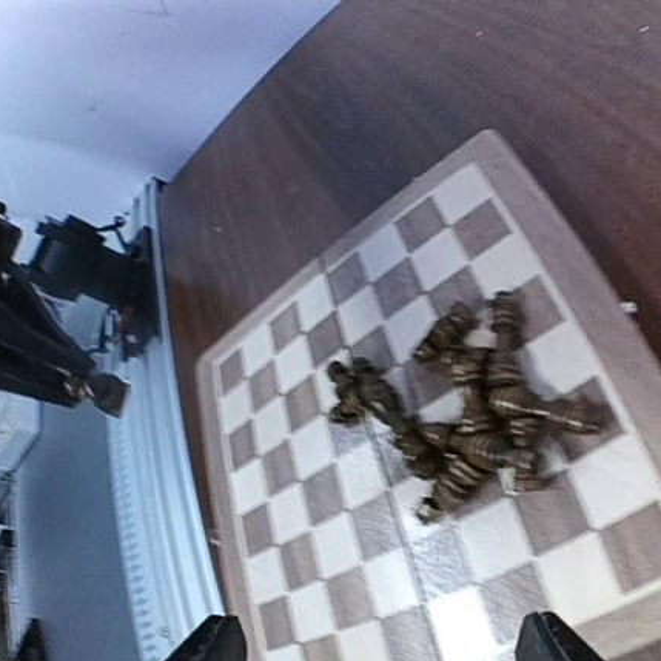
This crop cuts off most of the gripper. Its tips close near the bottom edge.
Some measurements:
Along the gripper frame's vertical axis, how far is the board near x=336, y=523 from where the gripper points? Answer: down by 10.3 cm
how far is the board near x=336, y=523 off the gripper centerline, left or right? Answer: left by 2.2 cm
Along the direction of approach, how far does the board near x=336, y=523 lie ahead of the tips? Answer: about 15.7 cm
